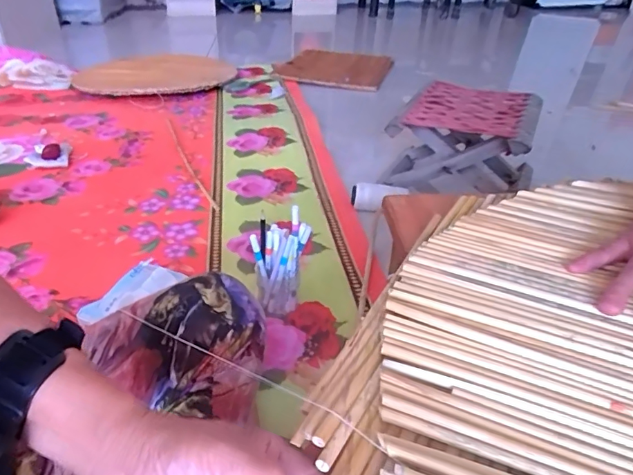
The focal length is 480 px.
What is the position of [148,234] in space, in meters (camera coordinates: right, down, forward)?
(-0.311, -0.005, 0.860)

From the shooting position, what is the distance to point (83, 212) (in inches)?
35.85

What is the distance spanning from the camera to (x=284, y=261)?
64.0 centimetres

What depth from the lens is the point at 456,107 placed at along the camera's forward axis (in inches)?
39.56

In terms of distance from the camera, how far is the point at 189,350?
441 millimetres

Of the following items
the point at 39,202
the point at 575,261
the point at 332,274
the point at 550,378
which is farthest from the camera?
the point at 39,202

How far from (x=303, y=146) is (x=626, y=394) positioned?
3.147 ft

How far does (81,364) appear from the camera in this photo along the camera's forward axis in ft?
0.95

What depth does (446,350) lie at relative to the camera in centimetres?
32.4

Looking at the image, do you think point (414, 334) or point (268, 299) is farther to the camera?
point (268, 299)

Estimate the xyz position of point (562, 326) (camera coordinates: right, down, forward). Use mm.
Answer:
(170, 62, 346)

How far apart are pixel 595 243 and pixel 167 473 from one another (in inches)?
15.33

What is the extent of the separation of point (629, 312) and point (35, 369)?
406 millimetres

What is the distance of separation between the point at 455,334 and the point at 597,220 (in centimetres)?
23.3

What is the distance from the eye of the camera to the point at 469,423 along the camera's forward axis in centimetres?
27.5

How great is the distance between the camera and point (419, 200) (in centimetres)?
52.0

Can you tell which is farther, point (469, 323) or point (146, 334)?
point (146, 334)

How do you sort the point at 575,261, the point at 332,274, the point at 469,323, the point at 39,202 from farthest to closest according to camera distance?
the point at 39,202 > the point at 332,274 > the point at 575,261 > the point at 469,323

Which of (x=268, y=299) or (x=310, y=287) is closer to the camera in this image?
(x=268, y=299)

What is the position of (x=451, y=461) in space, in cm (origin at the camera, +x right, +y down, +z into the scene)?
(6.9, 11.6, 25.2)

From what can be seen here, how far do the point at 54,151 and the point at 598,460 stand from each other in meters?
1.18

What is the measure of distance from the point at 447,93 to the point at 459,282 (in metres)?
0.78

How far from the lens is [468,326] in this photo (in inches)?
13.60
